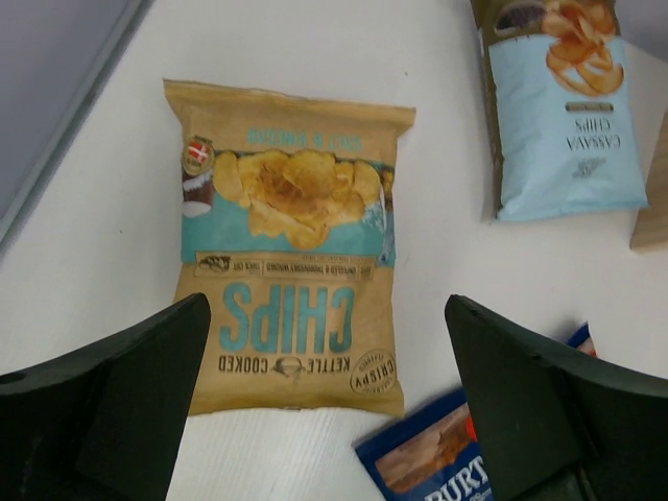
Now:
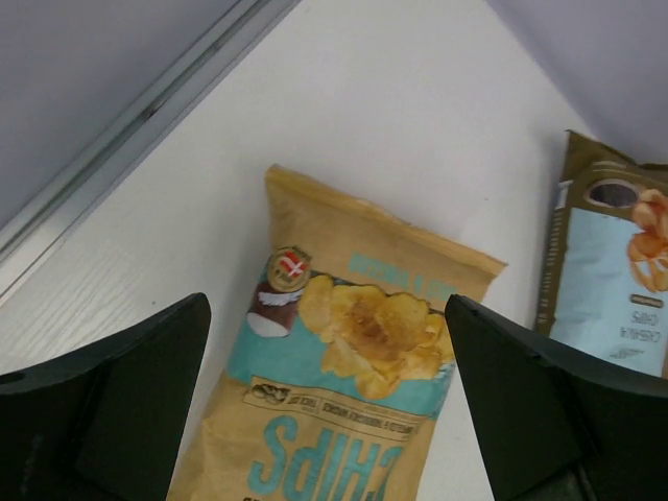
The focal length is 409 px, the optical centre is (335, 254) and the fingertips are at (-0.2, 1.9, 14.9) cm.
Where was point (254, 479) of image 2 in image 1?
[224, 340]
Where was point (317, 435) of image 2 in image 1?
[268, 292]
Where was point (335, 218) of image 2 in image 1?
[227, 106]
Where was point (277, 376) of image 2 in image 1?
[214, 246]
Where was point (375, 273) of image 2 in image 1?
[273, 140]
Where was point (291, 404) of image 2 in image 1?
[238, 270]
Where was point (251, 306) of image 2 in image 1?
[183, 198]
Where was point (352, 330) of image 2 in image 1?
[266, 191]
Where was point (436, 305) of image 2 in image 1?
[342, 154]
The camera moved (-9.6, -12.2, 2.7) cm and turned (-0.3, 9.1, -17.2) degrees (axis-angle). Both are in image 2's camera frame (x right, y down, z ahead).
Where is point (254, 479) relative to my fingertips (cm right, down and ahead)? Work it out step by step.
Match in image 1: (224, 340)
Lens distortion: small
Corrected for the turn = (224, 340) rotated by (0.3, -9.1, 17.2) degrees = (129, 294)
Shift in y = 294 − 479 = -185 px
Pixels from centre = 294 − 254 = 40 px
Depth = (focal length × move down − pixels from centre × move ahead) / shift = (409 × (-12.2) − 40 × 2.7) / (-185) = (-4989.8 − 108) / (-185) = -5097.8 / (-185) = 27.6 cm
Right of the camera ≈ -5.6 cm
Down from the camera ≈ 15.4 cm
From the fingertips = (right, down, depth) − fingertips = (-5.6, 15.4, 27.6) − (-0.2, 1.9, 14.9) = (-5.4, 13.5, 12.7) cm
Would closing now pinch that exact spot? no
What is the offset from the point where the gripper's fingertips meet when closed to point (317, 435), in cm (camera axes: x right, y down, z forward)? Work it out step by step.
Match in image 1: (268, 292)
Lens distortion: small
Corrected for the turn = (268, 292) rotated by (0.3, -9.1, 17.2) degrees = (192, 259)
Shift in y = 259 − 435 = -176 px
Pixels from centre = 259 − 254 = 5 px
Depth = (focal length × move down − pixels from centre × move ahead) / shift = (409 × (-12.2) − 5 × 2.7) / (-176) = (-4989.8 − 13.5) / (-176) = -5003.3 / (-176) = 28.4 cm
Right of the camera = (x − centre x) × depth / focal length = (317 − 335) × 28.4 / 409 = -1.2 cm
Down from the camera = (y − centre y) × depth / focal length = (435 − 254) × 28.4 / 409 = 12.6 cm
From the fingertips = (right, down, depth) − fingertips = (-1.2, 12.6, 28.4) − (-0.2, 1.9, 14.9) = (-1.0, 10.7, 13.5) cm
Would closing now pinch that exact spot? no
